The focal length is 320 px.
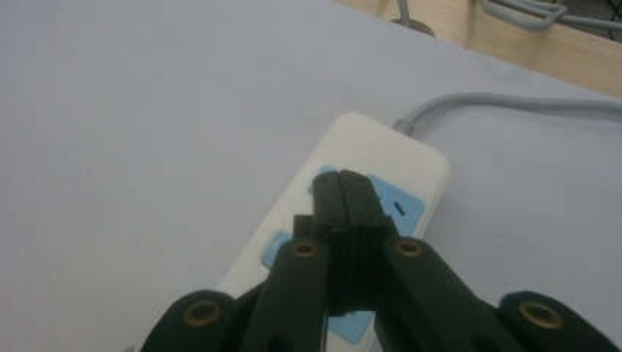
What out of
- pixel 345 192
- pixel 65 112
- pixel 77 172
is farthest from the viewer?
pixel 65 112

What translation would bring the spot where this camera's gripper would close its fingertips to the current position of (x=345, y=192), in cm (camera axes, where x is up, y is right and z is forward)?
(0.3, 0.2, -1.4)

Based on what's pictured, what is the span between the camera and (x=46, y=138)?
210 millimetres

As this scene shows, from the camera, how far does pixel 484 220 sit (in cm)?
18.8

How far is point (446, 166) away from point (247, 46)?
175 mm

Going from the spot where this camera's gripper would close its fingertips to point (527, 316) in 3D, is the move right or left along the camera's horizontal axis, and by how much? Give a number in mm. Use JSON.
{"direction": "right", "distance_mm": 29}

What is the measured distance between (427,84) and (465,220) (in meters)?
0.10

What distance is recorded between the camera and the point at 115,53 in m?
0.24

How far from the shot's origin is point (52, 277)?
17.2 cm

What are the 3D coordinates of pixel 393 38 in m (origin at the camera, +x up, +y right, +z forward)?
(0.111, 0.068, 0.254)

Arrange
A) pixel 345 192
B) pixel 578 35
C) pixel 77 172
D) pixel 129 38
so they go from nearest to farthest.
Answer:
pixel 345 192 < pixel 77 172 < pixel 129 38 < pixel 578 35

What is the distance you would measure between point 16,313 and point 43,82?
6.32 inches

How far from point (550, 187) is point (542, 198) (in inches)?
0.45

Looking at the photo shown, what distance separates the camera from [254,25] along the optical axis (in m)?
0.26

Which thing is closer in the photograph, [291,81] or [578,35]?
[291,81]

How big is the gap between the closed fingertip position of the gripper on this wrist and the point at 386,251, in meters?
0.04

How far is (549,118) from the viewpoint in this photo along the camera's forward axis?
0.725 feet

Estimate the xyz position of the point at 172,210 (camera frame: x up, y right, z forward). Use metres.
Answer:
(-0.020, -0.082, 0.190)

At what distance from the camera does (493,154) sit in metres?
0.21

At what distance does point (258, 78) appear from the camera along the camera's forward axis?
23.5 centimetres

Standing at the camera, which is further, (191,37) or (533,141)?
(191,37)

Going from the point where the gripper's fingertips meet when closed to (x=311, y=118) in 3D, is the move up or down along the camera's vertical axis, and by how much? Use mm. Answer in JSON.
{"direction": "up", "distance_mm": 49}

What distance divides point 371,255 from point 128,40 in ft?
0.87

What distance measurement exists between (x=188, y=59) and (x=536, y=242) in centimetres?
26.4

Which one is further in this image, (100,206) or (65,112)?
(65,112)

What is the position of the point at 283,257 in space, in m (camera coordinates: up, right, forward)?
(-0.018, -0.006, 0.071)

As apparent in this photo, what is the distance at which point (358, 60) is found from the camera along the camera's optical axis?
9.60 inches
